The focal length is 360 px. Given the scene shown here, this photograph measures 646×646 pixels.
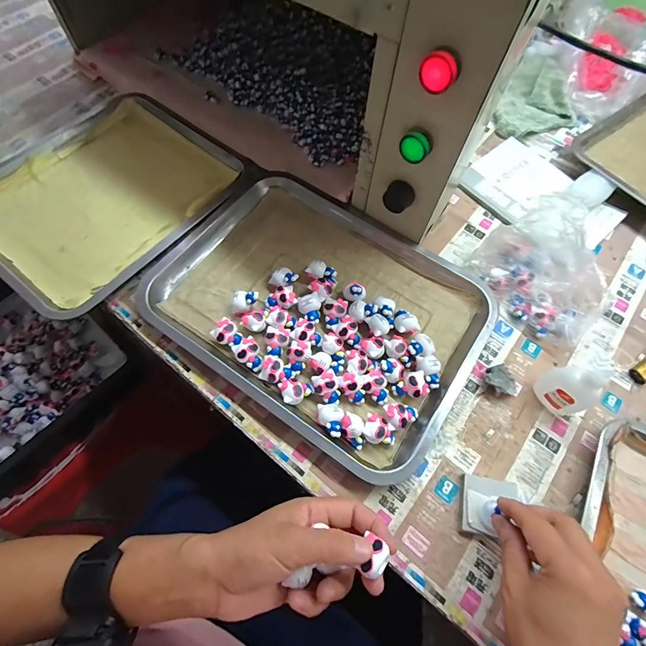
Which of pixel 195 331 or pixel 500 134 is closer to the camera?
pixel 195 331

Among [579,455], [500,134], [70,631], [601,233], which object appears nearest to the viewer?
[70,631]

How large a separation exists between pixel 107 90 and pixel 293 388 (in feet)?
1.91

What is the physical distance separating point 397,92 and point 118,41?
1.901ft

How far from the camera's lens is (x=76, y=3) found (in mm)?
574

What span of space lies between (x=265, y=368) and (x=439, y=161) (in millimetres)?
263

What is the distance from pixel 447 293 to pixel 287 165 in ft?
0.89

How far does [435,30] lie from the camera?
266 millimetres

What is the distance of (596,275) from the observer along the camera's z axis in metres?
0.40

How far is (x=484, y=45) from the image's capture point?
0.833ft

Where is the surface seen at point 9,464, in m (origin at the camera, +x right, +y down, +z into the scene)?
(-0.420, 0.189, 0.486)

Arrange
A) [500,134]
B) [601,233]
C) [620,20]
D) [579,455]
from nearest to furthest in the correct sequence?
[579,455] → [601,233] → [500,134] → [620,20]

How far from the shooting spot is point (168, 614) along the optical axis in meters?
0.25

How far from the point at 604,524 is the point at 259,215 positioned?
479 mm

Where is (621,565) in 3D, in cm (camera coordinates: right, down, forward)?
(27.1, 22.0, 33.0)

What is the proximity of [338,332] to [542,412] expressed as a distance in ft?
0.76

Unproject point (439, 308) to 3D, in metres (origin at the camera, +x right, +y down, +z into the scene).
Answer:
(0.136, -0.017, 0.425)

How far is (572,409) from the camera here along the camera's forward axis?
0.36 meters

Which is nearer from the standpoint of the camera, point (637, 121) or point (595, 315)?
point (595, 315)

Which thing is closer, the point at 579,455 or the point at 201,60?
the point at 579,455

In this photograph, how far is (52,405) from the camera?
58.2 cm

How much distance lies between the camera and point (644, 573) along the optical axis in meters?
0.33

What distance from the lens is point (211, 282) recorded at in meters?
0.42
